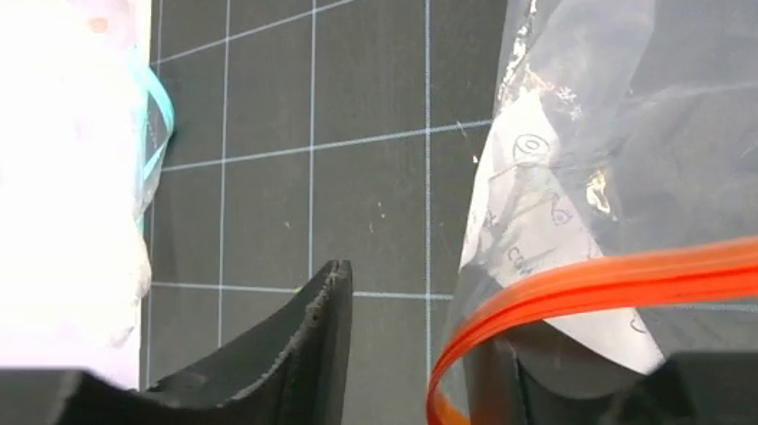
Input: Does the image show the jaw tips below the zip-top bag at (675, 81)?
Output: yes
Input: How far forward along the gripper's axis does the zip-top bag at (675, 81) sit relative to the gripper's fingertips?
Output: 0.152 m
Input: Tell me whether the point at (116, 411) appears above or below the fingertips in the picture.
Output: below
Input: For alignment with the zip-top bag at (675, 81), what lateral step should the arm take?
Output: 0.136 m to the right
